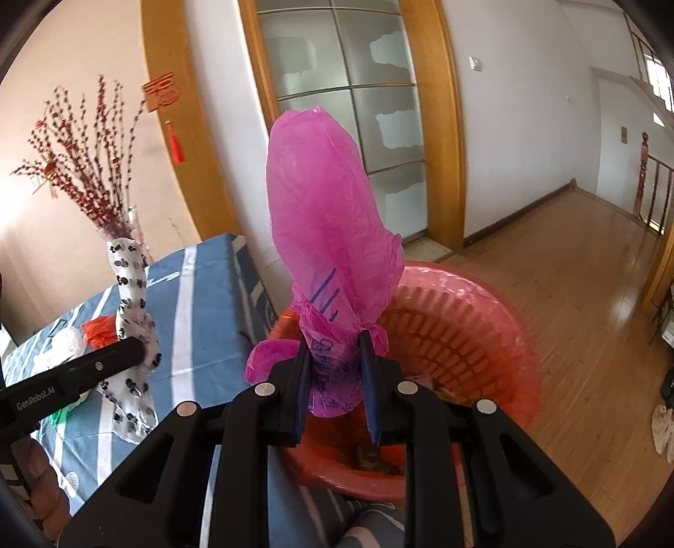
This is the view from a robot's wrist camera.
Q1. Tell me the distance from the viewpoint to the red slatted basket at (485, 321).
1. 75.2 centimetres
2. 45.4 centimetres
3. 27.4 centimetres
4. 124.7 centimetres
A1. 3

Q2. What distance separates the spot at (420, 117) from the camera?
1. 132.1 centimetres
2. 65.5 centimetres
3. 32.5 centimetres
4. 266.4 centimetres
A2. 1

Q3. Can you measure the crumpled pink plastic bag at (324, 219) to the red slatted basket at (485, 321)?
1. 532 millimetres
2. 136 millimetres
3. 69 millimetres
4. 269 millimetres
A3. 4

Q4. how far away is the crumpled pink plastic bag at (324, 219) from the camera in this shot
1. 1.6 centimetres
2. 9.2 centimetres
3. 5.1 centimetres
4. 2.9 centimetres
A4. 2

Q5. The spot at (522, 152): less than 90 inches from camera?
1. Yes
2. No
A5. 1

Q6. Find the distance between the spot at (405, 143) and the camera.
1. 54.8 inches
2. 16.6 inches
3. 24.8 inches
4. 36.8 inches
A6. 1

